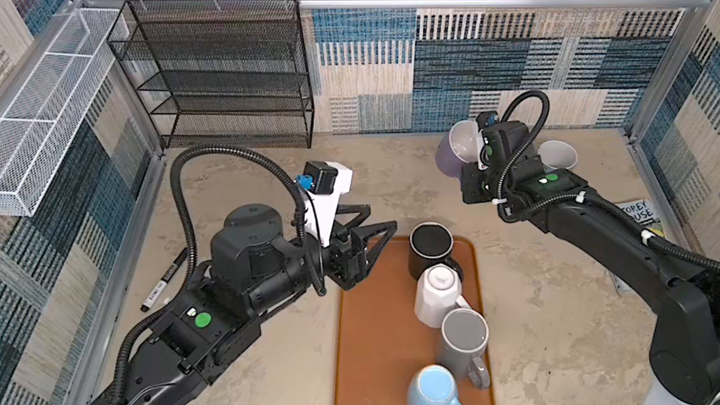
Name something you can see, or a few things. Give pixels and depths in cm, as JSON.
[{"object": "grey mug", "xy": [465, 332], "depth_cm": 79.3}, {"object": "black wire shelf rack", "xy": [190, 61], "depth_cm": 110.6}, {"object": "white mug", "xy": [439, 286], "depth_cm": 84.8}, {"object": "black mug", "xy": [430, 242], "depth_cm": 92.2}]
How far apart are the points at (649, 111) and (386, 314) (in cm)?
81.1
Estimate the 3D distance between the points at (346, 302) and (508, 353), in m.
0.31
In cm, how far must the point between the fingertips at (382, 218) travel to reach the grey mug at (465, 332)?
27.1
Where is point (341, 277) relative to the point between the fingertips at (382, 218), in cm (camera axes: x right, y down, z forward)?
-4.7, 6.4, -7.5
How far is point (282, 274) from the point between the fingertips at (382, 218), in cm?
16.2
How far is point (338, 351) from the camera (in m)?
0.89
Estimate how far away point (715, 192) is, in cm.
99.5
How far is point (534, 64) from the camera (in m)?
1.13
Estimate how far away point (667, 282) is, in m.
0.49
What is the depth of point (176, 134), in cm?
114.4
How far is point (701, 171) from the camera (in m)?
1.04
